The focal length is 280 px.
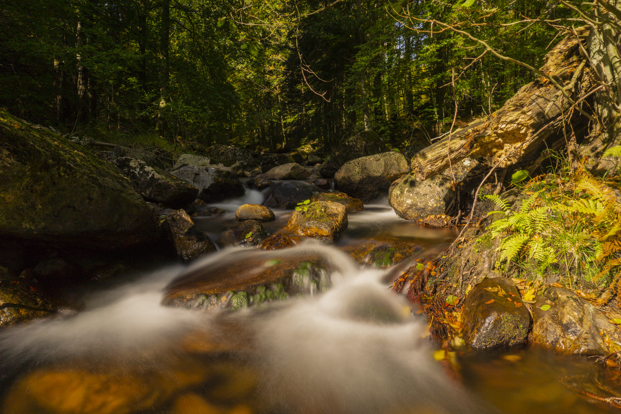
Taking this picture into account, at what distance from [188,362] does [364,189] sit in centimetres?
747

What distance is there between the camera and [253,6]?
2828 millimetres

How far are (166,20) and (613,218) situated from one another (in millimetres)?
17263

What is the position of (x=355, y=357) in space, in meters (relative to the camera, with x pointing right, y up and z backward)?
(0.49, -1.63, -3.02)

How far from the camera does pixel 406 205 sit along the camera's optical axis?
6.88m

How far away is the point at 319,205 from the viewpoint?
20.9 ft

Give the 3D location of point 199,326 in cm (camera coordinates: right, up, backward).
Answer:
(-143, -154, -358)

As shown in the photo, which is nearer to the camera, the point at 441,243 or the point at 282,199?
the point at 441,243

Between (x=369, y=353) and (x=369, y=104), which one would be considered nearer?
(x=369, y=353)

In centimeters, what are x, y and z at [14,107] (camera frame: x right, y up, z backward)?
(-941, 318, -886)

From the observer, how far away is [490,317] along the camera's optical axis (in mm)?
2686

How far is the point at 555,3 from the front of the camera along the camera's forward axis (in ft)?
12.6

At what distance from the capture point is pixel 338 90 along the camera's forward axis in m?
16.5

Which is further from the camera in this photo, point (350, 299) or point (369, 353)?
point (350, 299)

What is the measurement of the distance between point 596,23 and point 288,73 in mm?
16707

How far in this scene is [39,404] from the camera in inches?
90.0

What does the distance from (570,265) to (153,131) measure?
53.6 ft

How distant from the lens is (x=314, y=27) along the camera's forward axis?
13.4 m

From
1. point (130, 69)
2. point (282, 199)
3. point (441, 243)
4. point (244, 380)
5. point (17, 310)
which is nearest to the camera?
point (244, 380)

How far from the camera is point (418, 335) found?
3160 mm

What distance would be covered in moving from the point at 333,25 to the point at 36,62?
38.8 feet

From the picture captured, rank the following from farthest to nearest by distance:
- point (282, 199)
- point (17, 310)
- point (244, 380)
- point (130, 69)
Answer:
point (130, 69) → point (282, 199) → point (17, 310) → point (244, 380)

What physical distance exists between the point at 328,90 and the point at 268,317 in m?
15.3
